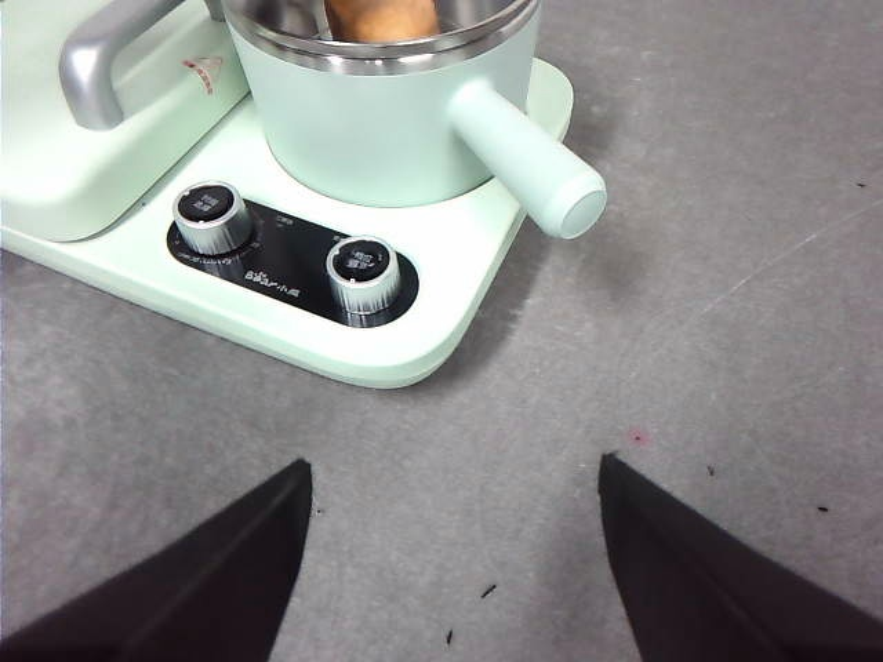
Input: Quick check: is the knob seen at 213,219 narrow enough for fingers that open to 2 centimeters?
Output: no
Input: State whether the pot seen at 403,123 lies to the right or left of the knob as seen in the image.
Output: right
